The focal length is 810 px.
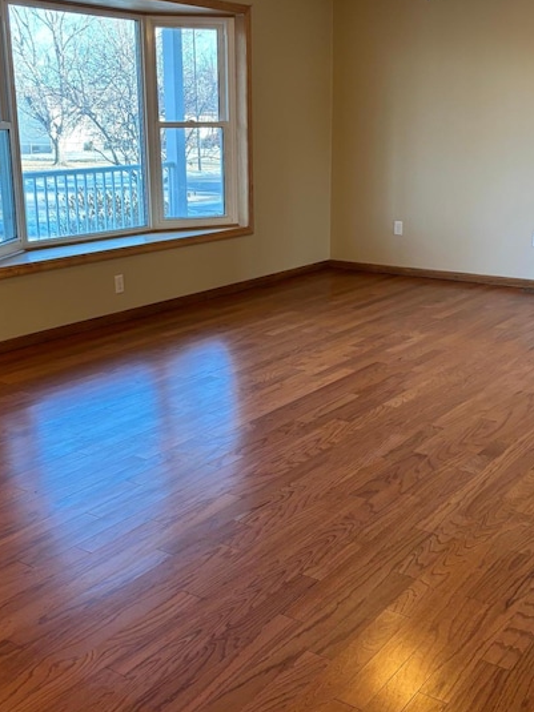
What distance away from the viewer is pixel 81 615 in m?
2.18

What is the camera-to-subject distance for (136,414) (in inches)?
143

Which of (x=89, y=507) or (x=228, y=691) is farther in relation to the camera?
(x=89, y=507)

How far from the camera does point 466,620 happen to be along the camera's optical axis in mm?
2132

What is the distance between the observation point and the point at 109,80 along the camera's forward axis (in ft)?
18.2

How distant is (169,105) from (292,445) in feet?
11.0

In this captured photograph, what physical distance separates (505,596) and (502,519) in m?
0.46

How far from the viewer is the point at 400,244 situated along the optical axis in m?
6.76

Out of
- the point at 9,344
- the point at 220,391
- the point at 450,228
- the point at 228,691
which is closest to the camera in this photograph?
the point at 228,691

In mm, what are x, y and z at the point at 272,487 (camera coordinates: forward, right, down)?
(2908, 20, 470)

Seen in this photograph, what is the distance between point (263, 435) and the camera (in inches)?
133

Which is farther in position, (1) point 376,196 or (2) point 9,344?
(1) point 376,196

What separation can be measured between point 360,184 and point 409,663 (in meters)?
5.39

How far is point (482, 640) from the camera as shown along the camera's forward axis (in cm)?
205

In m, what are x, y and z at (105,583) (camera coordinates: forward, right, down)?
(2.33, -0.46, 0.65)

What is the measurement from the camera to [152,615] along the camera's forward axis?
85.5 inches

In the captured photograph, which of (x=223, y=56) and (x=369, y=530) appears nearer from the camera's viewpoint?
(x=369, y=530)

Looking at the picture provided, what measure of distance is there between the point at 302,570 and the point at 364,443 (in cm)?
99

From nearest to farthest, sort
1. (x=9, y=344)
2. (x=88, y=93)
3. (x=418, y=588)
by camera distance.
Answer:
1. (x=418, y=588)
2. (x=9, y=344)
3. (x=88, y=93)

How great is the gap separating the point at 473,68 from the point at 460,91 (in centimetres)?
19

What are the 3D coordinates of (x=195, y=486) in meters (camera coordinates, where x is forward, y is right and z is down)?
(2.93, -0.26, 0.47)

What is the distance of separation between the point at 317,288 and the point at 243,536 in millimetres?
3947

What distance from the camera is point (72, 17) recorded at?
5.26 metres
